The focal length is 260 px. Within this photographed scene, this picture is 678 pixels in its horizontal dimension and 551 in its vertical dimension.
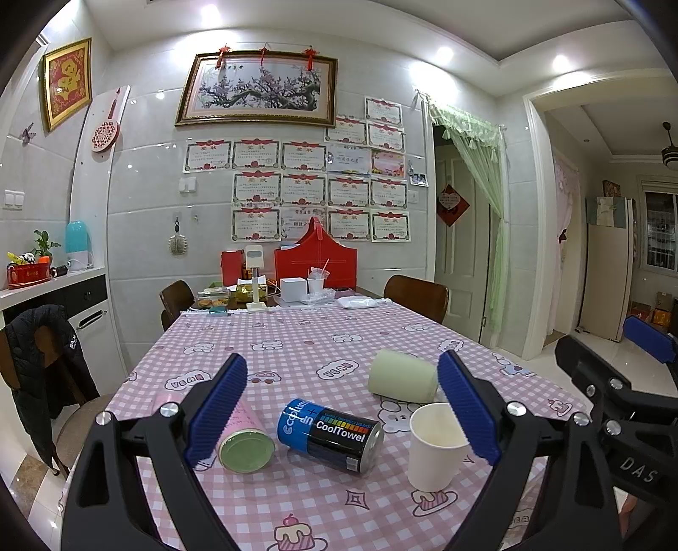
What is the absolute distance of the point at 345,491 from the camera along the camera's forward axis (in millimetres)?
217

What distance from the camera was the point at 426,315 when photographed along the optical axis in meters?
1.020

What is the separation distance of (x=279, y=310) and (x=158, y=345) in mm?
463

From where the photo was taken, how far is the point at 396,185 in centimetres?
158.9

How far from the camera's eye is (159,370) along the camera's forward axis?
42.9cm

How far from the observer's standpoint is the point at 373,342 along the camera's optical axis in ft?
2.136

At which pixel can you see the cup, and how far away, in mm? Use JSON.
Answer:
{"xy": [434, 449], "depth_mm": 187}

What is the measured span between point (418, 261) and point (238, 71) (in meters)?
1.750

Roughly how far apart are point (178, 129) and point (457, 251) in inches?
98.02

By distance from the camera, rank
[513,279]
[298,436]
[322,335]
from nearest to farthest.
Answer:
[298,436] → [322,335] → [513,279]

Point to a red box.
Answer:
(317, 261)

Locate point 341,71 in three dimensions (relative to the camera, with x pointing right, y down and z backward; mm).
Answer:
(4, -1433, -1337)

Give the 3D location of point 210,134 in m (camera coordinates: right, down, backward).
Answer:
(-0.747, -0.854, -1.179)

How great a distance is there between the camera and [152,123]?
103.2 cm

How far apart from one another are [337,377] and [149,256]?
133.1 cm

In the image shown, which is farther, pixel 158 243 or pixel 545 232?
pixel 545 232

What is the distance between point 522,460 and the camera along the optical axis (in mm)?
46

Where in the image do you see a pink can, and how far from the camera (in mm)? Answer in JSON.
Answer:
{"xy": [243, 436], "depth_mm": 226}

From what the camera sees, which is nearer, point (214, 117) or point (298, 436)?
point (298, 436)

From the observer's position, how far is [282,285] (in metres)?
1.081
